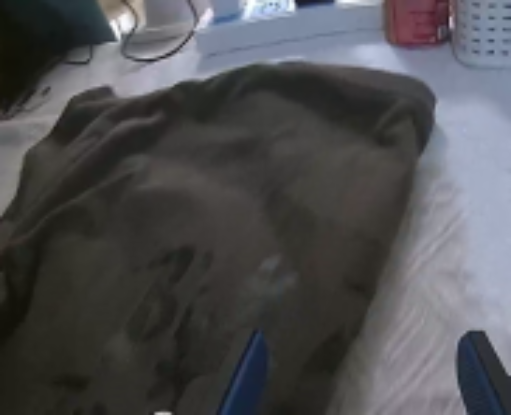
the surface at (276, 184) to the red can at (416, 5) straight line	7.0 inches
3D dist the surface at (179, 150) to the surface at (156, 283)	3.8 inches
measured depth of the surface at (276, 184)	8.3 inches
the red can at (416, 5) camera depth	10.7 inches
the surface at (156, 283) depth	7.4 inches
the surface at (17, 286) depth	8.2 inches
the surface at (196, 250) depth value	7.6 inches
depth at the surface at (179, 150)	10.1 inches
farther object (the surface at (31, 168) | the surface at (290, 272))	the surface at (31, 168)
